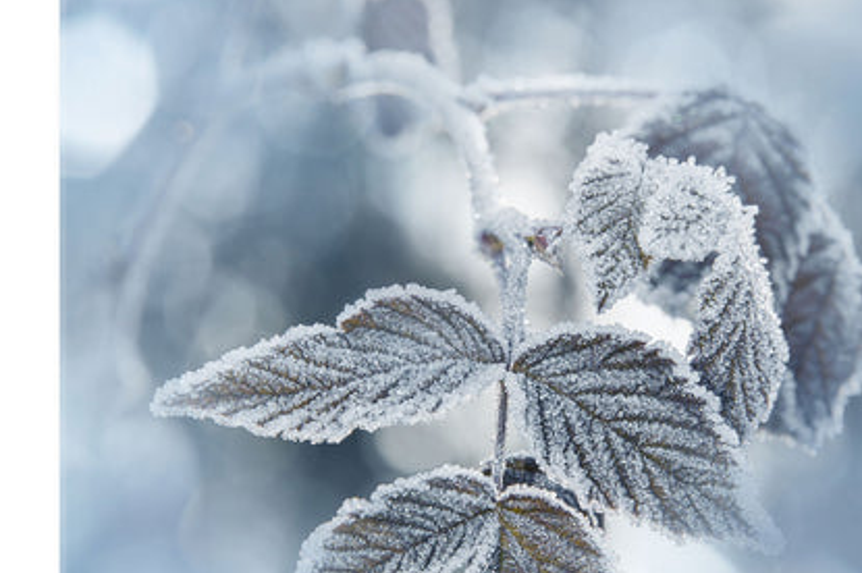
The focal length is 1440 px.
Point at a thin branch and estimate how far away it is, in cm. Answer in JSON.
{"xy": [555, 94], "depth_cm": 24.7}
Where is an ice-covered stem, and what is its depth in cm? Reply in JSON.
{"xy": [512, 289], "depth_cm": 20.9}
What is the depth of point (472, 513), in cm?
21.0
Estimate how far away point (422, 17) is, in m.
0.32
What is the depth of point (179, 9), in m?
0.34
